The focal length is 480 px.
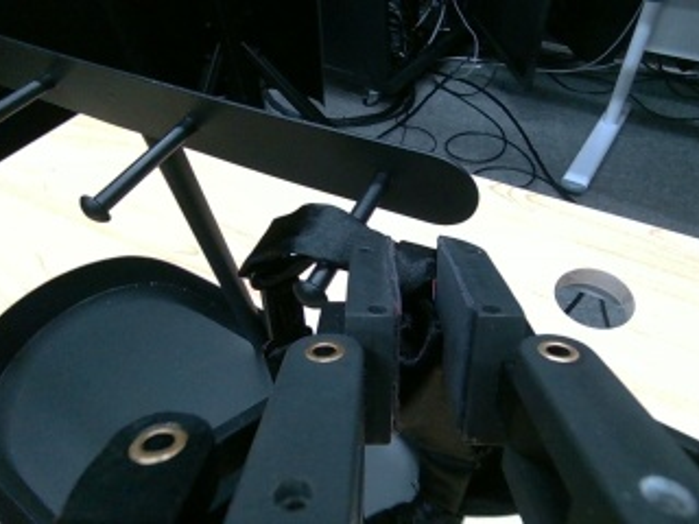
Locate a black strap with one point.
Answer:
[306,232]

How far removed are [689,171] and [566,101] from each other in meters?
0.468

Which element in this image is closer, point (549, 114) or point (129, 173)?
point (129, 173)

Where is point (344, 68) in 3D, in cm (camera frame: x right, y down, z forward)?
(-1.5, -65.5, 160.9)

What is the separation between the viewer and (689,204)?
1.216 m

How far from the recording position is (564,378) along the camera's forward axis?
0.063 m

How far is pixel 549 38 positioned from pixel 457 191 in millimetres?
1988

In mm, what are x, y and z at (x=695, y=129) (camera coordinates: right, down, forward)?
(1083, -414, 1415)

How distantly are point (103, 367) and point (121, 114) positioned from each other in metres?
0.202

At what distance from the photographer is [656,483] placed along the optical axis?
0.046 m

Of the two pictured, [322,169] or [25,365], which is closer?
[322,169]

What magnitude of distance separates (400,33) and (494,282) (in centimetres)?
168.5

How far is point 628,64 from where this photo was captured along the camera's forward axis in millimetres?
1286

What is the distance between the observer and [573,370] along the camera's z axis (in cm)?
6.5

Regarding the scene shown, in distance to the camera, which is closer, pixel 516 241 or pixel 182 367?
pixel 182 367

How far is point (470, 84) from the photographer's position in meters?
1.714

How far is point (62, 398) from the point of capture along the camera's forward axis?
0.982ft

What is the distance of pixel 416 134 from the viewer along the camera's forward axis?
1.553 meters
